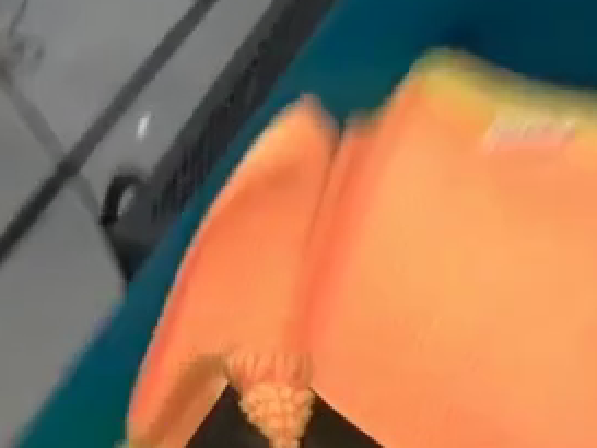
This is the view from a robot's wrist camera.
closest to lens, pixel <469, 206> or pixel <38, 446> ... pixel <38, 446>
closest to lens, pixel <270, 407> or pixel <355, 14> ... pixel <270, 407>
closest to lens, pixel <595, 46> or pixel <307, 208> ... pixel <307, 208>
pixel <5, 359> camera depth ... 138 cm
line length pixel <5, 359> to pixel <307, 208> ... 136 cm
